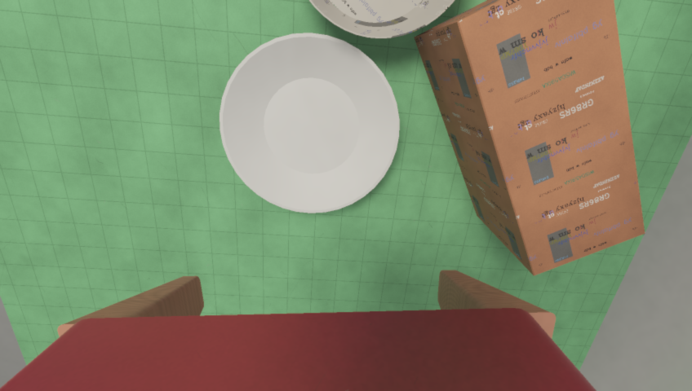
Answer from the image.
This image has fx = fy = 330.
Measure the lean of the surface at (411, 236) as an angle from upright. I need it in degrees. approx. 90 deg
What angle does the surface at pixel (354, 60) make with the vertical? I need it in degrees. approx. 57 deg
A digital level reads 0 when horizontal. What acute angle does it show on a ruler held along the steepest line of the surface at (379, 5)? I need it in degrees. approx. 0 deg
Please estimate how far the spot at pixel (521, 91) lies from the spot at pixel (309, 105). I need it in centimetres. approx. 19.0 centimetres
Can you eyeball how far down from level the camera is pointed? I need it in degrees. approx. 68 deg
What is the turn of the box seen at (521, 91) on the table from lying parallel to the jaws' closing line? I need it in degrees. approx. 66 deg
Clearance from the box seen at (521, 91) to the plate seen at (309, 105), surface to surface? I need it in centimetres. approx. 4.0 centimetres
